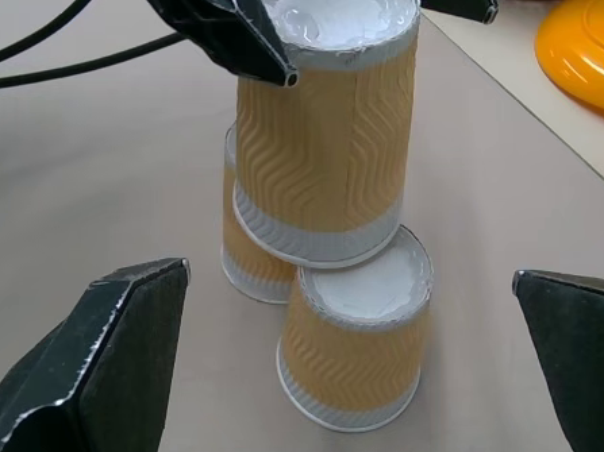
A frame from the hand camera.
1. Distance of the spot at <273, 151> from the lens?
The spot at <273, 151> sits 17.5 cm from the camera.
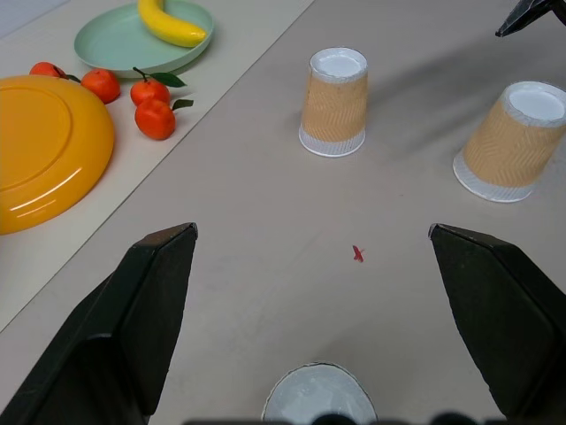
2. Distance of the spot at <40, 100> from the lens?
The spot at <40, 100> sits 35.2 cm from the camera.
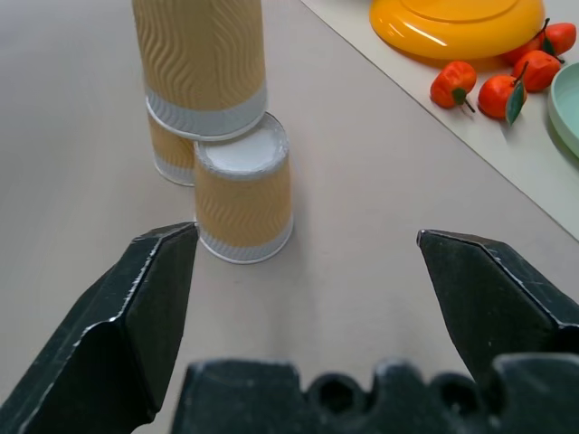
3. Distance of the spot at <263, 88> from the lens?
The spot at <263, 88> sits 19.6 cm from the camera.
